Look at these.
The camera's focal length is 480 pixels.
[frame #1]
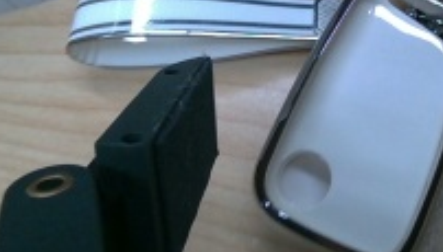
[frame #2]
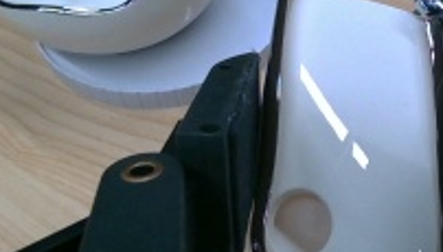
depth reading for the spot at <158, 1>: 23.6 cm
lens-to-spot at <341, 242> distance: 8.5 cm
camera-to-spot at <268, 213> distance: 9.0 cm
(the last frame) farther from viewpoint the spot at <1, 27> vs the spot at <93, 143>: the spot at <1, 27>
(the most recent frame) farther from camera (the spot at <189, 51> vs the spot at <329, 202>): the spot at <189, 51>
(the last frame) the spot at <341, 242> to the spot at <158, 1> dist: 17.9 cm
